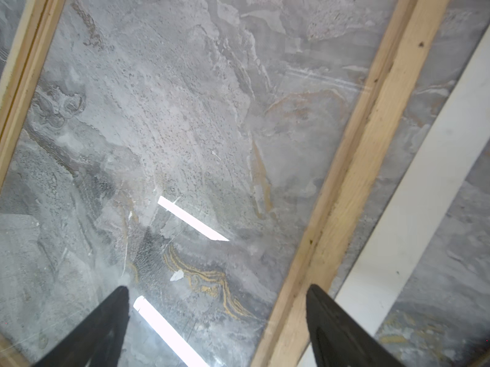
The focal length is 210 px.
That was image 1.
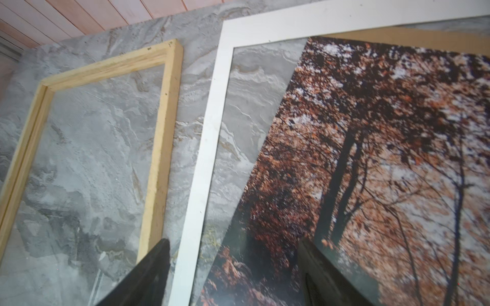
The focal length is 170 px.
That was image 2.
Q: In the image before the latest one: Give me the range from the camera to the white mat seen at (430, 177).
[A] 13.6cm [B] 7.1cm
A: A
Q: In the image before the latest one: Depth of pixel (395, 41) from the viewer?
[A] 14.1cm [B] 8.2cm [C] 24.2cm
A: A
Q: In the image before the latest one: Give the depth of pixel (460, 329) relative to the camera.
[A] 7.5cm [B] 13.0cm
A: B
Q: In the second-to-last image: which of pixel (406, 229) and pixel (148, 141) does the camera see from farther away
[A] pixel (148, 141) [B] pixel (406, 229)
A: A
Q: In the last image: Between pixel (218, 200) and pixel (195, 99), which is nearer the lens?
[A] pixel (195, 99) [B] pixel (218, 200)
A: B
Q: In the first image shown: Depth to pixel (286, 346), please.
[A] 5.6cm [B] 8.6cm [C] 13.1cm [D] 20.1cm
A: C
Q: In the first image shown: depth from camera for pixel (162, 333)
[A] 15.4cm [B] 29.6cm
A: A
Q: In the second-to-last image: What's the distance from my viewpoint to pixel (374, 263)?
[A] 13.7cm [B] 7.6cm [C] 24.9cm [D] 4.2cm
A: A
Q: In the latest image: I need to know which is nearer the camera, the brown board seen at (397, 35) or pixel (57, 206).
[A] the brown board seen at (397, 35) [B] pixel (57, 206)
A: A
